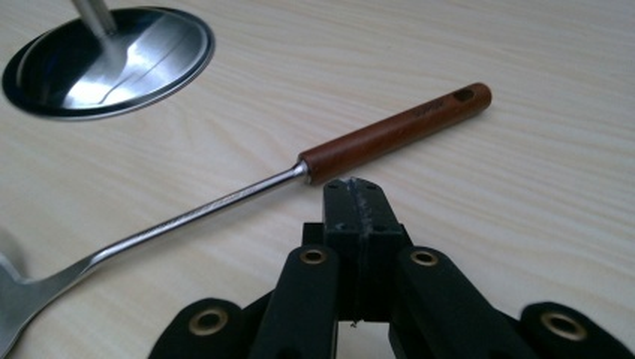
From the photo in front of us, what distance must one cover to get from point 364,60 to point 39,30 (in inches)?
10.80

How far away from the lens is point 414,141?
18.8 cm

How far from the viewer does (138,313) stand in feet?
0.44

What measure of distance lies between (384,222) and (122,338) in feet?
0.39

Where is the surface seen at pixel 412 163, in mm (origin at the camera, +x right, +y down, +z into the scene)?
(52, -8, 178)

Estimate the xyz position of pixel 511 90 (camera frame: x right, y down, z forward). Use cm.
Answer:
(12.8, -5.8, 21.2)

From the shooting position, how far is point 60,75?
0.23 m

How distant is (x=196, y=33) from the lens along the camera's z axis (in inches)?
10.09

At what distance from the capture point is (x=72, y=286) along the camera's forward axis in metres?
0.14

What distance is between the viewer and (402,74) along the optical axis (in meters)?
0.23

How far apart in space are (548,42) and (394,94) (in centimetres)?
13.7

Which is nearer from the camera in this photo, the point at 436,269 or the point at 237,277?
the point at 436,269

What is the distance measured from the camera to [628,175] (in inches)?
6.68

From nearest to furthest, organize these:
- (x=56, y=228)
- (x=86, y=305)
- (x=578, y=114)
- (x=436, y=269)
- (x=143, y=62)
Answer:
(x=436, y=269), (x=86, y=305), (x=56, y=228), (x=578, y=114), (x=143, y=62)

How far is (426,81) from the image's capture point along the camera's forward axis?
22.1 centimetres

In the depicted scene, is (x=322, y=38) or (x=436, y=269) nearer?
(x=436, y=269)

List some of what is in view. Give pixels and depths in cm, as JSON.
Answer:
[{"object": "pale wood-grain desk", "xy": [526, 90], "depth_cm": 21.2}]

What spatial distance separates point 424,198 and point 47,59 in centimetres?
27.9
